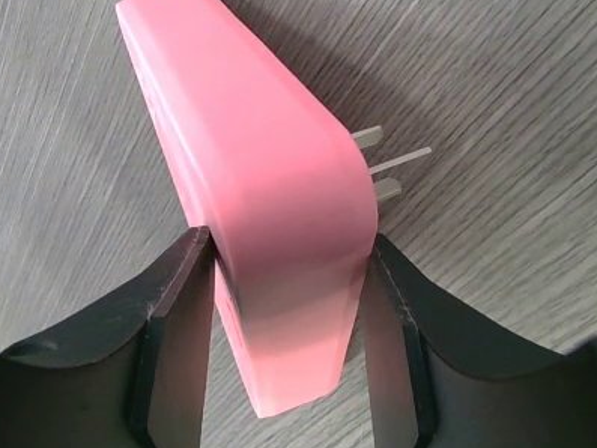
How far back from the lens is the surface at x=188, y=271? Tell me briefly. That's 11.3 cm.
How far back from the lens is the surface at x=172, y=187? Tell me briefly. That's 25.2 cm.
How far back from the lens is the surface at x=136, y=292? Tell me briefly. That's 10.1 cm.
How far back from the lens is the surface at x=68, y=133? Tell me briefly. That's 28.7 cm.
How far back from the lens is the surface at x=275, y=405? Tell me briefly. That's 19.8 cm.
